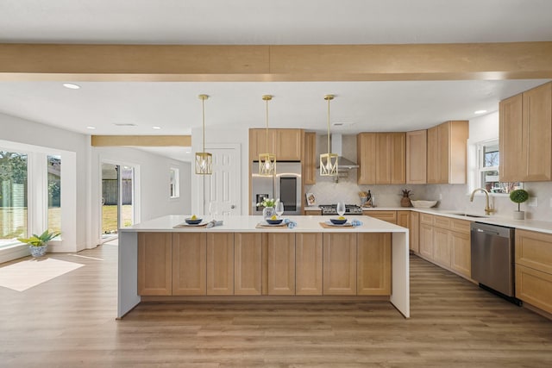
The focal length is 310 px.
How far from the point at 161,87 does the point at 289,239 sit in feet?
6.92

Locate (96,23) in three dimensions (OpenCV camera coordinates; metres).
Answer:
(-1.19, -1.06, 2.04)

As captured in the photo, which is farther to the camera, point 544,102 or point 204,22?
point 544,102

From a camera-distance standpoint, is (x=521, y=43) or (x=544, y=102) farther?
(x=544, y=102)

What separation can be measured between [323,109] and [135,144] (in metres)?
4.04

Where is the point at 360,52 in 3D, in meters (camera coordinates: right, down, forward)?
(0.65, -1.00, 2.33)

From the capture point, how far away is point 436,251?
4668 millimetres

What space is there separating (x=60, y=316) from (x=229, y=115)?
123 inches

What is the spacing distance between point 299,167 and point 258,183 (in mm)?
789

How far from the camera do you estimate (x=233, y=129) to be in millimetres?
5574

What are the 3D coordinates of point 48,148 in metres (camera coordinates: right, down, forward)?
(-3.82, -0.59, 5.15)

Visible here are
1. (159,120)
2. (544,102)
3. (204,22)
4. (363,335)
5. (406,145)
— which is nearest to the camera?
(204,22)

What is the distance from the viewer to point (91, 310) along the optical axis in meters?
3.04

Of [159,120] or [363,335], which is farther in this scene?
[159,120]

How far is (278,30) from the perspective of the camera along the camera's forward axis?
7.00 ft

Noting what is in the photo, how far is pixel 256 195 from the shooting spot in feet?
17.7

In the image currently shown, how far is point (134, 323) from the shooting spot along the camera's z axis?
2764mm

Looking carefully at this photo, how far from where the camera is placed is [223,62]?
91.4 inches

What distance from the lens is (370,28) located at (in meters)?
2.11

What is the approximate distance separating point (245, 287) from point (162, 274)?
88cm

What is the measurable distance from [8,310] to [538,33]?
202 inches

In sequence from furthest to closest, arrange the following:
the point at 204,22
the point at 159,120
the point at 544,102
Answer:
the point at 159,120
the point at 544,102
the point at 204,22

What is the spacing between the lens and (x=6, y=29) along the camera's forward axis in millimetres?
2104
